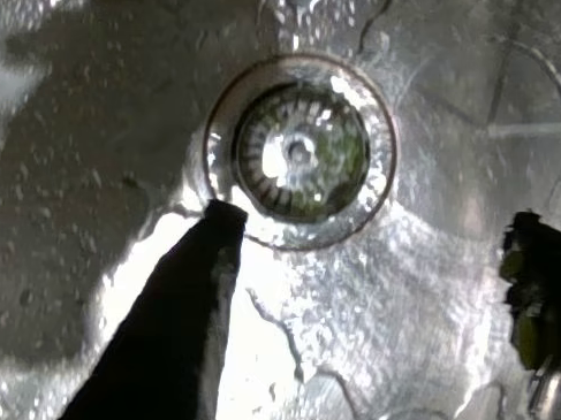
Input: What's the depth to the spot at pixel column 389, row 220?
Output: 48.7 cm
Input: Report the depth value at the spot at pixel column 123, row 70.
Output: 44.5 cm
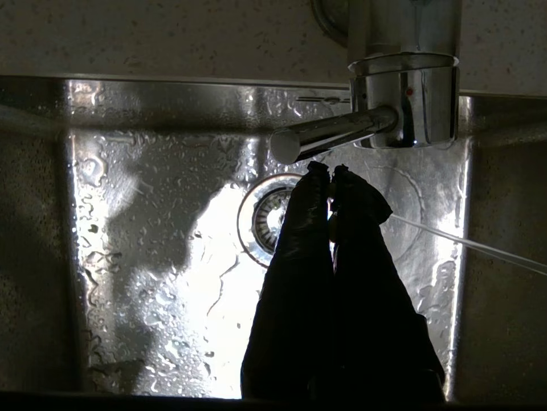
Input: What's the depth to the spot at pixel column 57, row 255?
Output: 39.3 cm
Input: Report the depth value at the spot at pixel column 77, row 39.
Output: 19.7 cm
